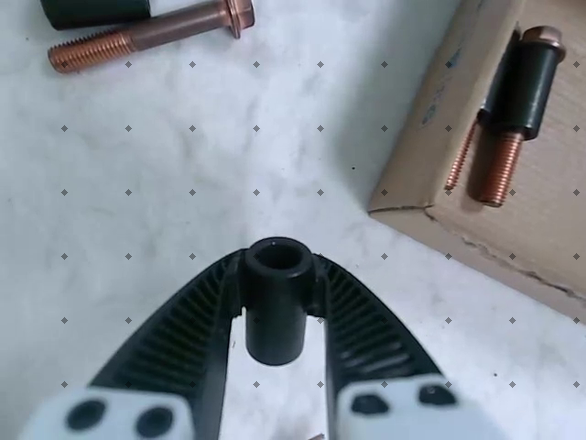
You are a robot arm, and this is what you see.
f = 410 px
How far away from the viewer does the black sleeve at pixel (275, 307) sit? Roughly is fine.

approx. 0.12 m

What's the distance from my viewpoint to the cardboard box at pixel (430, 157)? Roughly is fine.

approx. 0.12 m

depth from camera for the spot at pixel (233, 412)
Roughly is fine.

approx. 0.15 m

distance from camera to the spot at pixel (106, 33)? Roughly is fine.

approx. 0.14 m

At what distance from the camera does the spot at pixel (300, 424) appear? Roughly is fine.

approx. 0.15 m

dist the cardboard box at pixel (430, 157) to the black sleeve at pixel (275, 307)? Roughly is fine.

approx. 0.06 m

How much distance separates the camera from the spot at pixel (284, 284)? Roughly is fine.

approx. 0.12 m

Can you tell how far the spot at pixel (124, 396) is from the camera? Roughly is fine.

approx. 0.08 m

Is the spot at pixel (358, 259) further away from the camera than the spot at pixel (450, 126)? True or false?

true

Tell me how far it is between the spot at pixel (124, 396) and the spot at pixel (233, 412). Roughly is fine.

approx. 0.08 m

